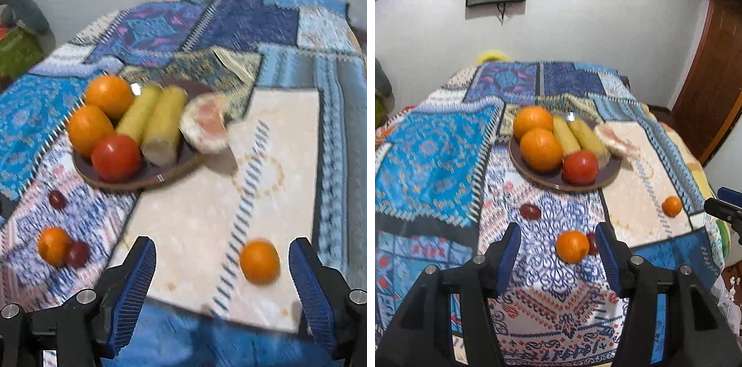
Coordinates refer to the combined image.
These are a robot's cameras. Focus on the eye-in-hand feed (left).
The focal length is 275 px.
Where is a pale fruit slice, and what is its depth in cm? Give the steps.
Position in the image: (206, 122)
Edges: (179, 123), (224, 122)
Size in pixels = √((224 - 179)² + (123 - 122)²) = 45 px
Physical size ≈ 4.7 cm
Distance from the camera = focal length × physical size / size in pixels = 275 × 4.7 / 45 = 28.7 cm
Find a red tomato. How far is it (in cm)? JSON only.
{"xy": [115, 157], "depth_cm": 24.7}
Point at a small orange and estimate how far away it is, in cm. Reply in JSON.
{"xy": [53, 246], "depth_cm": 20.7}
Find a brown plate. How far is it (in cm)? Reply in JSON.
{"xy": [133, 183], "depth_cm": 25.8}
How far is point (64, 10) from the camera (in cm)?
117.0
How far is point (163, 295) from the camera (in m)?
0.199
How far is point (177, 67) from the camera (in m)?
0.436
